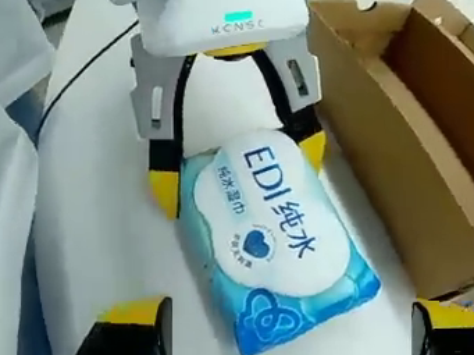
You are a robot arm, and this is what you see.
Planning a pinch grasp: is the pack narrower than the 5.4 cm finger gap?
no
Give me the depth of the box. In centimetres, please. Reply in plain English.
About 29.0 cm from the camera.
